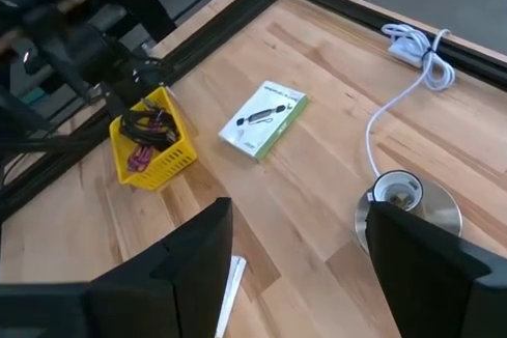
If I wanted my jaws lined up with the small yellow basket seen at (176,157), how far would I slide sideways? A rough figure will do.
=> 15 centimetres to the left
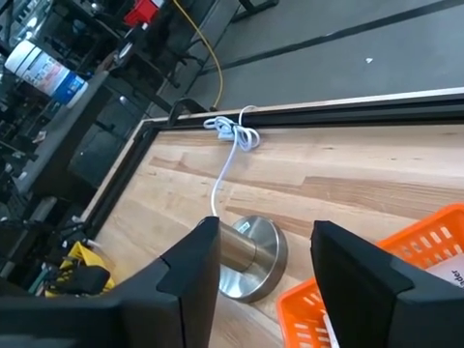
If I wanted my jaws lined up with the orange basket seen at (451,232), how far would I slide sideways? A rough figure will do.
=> 13 centimetres to the right
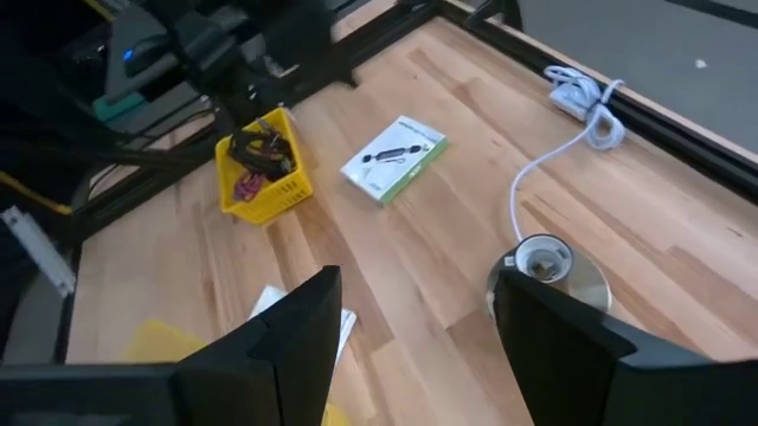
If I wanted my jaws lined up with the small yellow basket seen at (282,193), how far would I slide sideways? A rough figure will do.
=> 14 centimetres to the left
